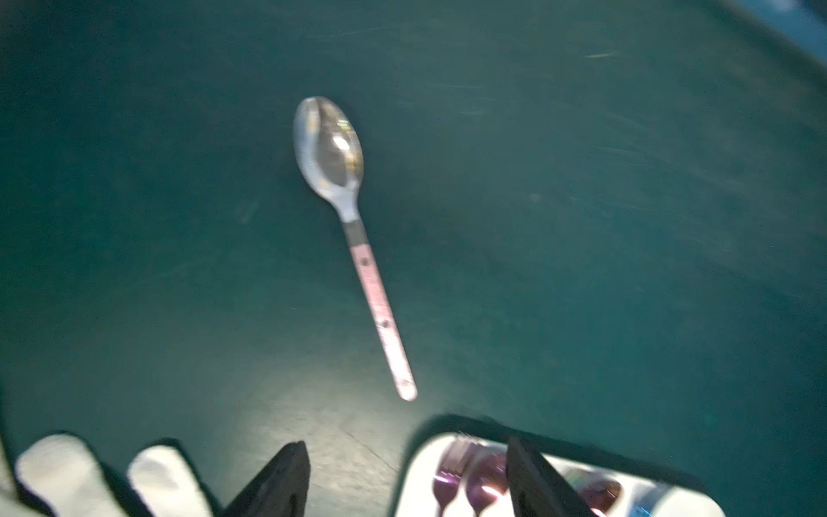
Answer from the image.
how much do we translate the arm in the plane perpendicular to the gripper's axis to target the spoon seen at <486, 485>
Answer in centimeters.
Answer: Slide 6.1 cm right and 14.8 cm down.
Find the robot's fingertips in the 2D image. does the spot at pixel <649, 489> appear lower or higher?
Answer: The spot at pixel <649, 489> is lower in the 2D image.
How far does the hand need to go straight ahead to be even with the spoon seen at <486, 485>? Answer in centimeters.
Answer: Still 6.8 cm.
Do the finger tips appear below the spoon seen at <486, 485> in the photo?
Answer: No.
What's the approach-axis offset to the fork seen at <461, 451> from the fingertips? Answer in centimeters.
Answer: 8.3 cm along the approach axis.
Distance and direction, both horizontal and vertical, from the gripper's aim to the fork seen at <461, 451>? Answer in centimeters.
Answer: Jog 4.2 cm right and 13.2 cm down.
